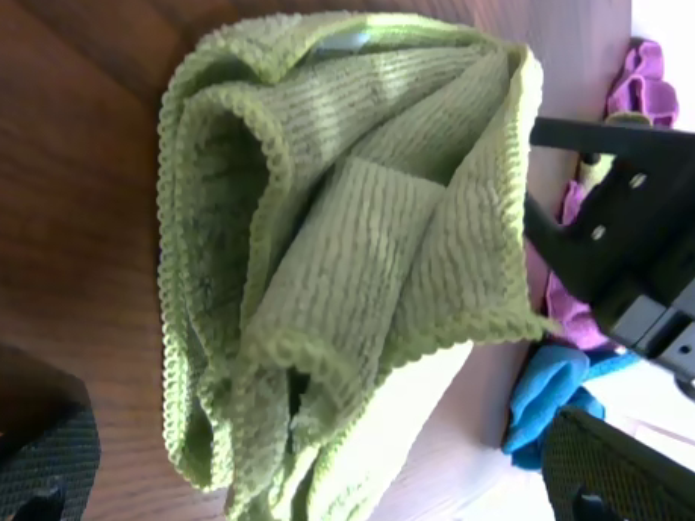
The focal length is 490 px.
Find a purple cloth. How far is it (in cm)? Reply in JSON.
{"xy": [641, 94], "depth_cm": 52.6}
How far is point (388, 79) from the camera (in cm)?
11.0
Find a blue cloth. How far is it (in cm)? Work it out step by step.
Location: (560, 367)
Opposite edges: (521, 466), (588, 351)
Span in pixels = √((588 − 521)² + (466 − 351)²) = 133 px
Real span ≈ 13.6 cm
Distance from the camera = focal length × real span / span in pixels = 490 × 13.6 / 133 = 50.1 cm
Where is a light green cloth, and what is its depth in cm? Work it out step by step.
Location: (345, 123)
Opposite edges: (159, 272), (524, 265)
Span in pixels = √((524 − 159)² + (272 − 265)²) = 365 px
Real span ≈ 7.0 cm
Distance from the camera = focal length × real span / span in pixels = 490 × 7.0 / 365 = 9.4 cm
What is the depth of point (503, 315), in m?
0.074
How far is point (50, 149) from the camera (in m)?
0.080
